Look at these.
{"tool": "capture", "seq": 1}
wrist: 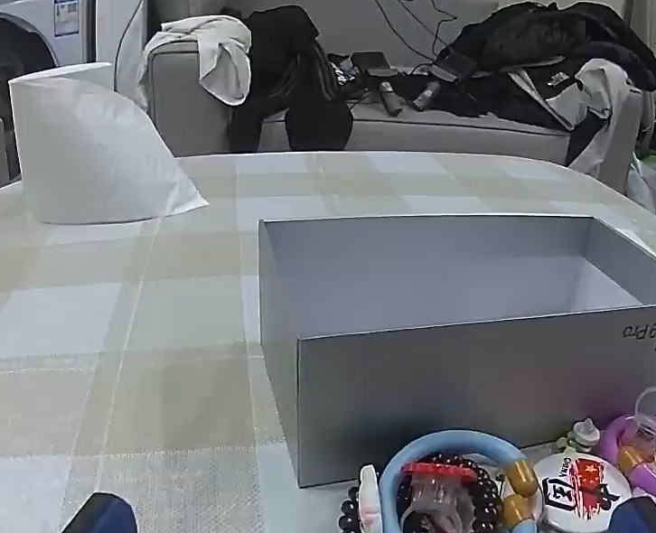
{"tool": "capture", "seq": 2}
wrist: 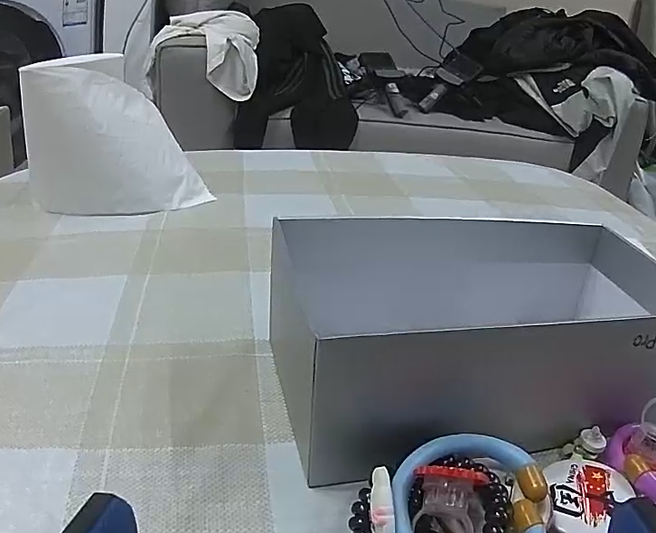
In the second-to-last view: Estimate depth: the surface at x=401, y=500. Maybe 15.8 centimetres.
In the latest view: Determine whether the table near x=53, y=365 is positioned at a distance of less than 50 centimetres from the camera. Yes.
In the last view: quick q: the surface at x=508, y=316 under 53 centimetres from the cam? Yes.
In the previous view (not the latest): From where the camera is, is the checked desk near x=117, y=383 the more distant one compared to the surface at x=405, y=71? No.
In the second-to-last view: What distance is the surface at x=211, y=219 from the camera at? Its depth is about 41.6 centimetres.
